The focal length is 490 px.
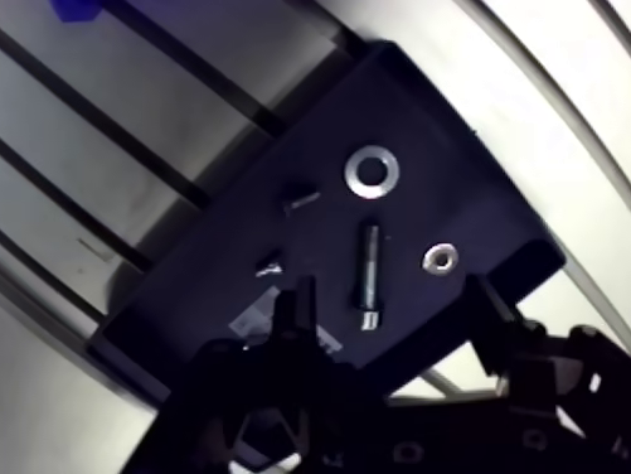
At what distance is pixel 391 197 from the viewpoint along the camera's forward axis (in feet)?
0.705

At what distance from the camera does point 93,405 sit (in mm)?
275

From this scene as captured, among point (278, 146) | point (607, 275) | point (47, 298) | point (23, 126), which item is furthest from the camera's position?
point (47, 298)

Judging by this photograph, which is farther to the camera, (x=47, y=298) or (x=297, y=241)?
(x=47, y=298)

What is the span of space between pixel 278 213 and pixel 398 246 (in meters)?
0.058

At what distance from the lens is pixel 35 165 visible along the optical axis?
21.9 cm

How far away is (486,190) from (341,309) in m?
0.091

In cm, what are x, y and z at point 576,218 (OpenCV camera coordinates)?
(13.3, -1.0, 22.0)

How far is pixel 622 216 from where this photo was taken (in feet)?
0.716

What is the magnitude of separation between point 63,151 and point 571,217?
0.257 m

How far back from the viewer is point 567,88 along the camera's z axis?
0.195 m

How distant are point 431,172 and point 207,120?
102mm

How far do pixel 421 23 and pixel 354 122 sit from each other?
2.08 inches

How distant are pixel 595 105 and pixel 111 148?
23.3 cm

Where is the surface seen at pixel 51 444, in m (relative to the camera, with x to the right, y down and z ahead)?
(-0.198, 0.155, 0.299)

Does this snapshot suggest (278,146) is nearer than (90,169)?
Yes

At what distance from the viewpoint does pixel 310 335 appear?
133mm

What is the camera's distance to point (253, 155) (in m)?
0.215

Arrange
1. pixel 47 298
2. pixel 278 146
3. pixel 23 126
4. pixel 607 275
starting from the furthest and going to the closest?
pixel 47 298, pixel 607 275, pixel 23 126, pixel 278 146

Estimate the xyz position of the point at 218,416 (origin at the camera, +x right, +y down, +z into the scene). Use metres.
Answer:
(-0.022, 0.041, 0.104)

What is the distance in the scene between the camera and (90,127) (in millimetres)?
212

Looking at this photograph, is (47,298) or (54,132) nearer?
(54,132)

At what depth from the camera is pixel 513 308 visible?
0.682 feet
